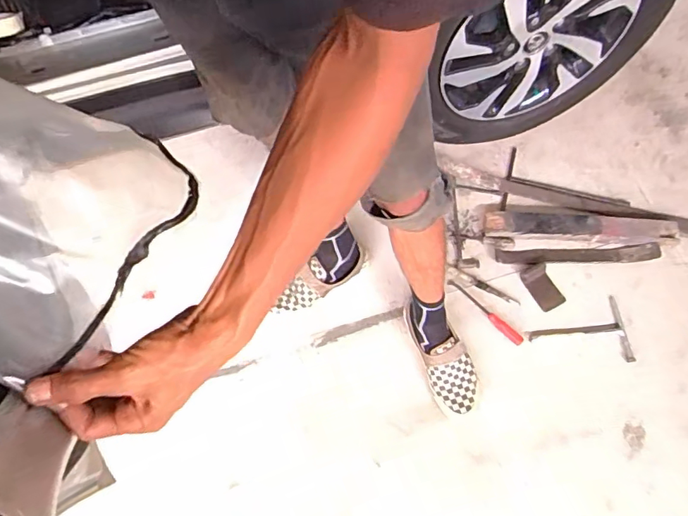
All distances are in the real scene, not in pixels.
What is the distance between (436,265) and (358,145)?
572 millimetres

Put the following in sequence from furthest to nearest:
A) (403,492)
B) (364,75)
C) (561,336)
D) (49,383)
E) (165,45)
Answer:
1. (561,336)
2. (403,492)
3. (165,45)
4. (49,383)
5. (364,75)

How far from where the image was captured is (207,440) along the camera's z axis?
105.5cm

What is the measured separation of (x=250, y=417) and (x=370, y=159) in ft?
2.83

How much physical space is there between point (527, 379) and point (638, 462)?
252mm

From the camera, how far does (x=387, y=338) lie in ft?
3.64

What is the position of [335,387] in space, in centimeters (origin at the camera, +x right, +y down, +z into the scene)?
(-1.7, 27.5, 107.9)

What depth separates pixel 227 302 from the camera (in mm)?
377

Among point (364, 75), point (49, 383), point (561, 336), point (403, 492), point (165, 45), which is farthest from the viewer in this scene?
point (561, 336)

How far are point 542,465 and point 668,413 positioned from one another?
281mm

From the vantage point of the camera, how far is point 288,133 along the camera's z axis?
1.177ft

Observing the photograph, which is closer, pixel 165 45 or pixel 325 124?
pixel 325 124

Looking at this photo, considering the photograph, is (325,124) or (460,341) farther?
(460,341)

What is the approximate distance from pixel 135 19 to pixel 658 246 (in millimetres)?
1141

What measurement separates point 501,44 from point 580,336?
63.3 centimetres

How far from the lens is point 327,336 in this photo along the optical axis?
1125 mm

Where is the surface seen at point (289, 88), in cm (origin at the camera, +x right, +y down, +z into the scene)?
(-7.6, -24.0, 72.2)

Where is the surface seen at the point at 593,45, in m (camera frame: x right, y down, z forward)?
(0.532, -0.454, 1.047)

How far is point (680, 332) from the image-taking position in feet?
3.39

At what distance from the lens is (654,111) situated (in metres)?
1.25

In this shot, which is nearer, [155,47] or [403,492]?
[155,47]

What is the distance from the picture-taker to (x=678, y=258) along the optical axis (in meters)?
1.08

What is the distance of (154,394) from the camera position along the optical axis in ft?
1.24
